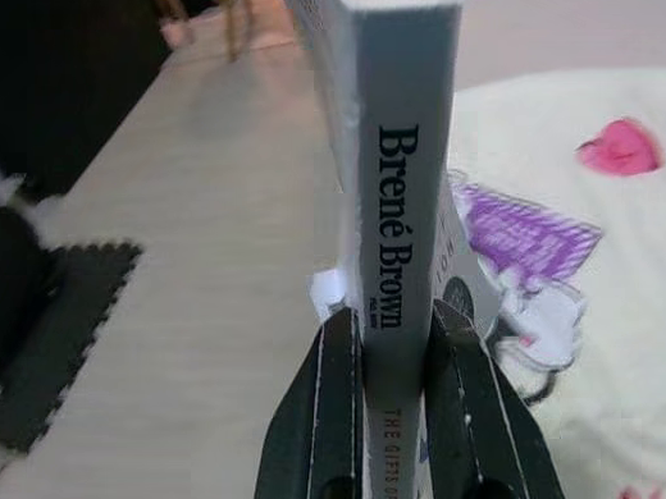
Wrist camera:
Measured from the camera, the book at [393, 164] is 0.067 m away.
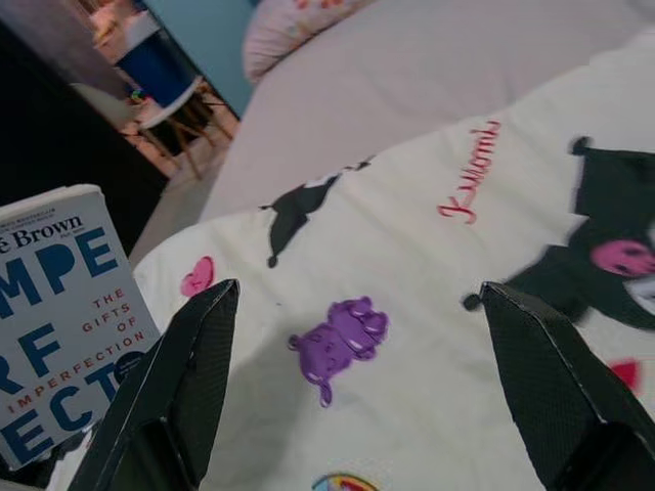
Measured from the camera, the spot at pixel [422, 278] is 0.402 m away.
